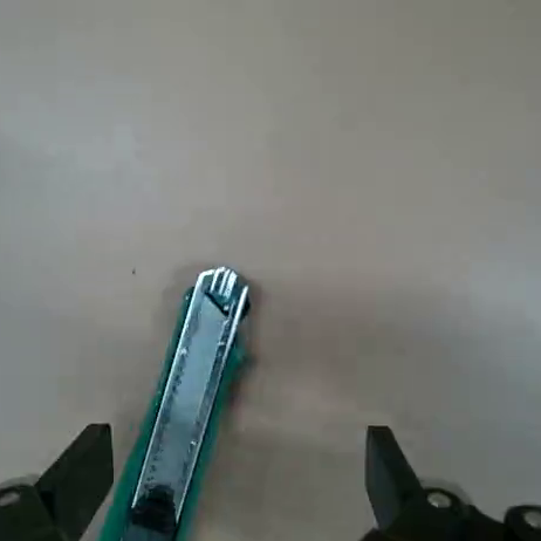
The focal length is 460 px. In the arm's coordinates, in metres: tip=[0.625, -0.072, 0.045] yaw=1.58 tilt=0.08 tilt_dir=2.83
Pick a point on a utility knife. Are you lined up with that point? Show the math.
Utility knife: at (189, 404)
Spot straight below the gripper: (245, 399)
Gap right in the image ≈ -0.022 m
Gap up in the image ≈ 0.002 m
Image right, in the arm's axes = (cos(yaw), sin(yaw)) = (cos(1.58), sin(1.58)) = (-0.009, 1.000)
Image up, in the arm's axes = (-sin(yaw), cos(yaw)) = (-1.000, -0.009)
Move = gap right · image right + gap up · image up = -0.022 · (-0.009, 1.000) + 0.002 · (-1.000, -0.009) = (-0.002, -0.022) m
New position = tip + move = (0.625, -0.072) + (-0.002, -0.022) = (0.623, -0.094) m
Distance to move = √((-0.002)² + (-0.022)²) = 0.022 m
Lined up (within 0.02 m)? 0.022 ≥ 0.02, so no
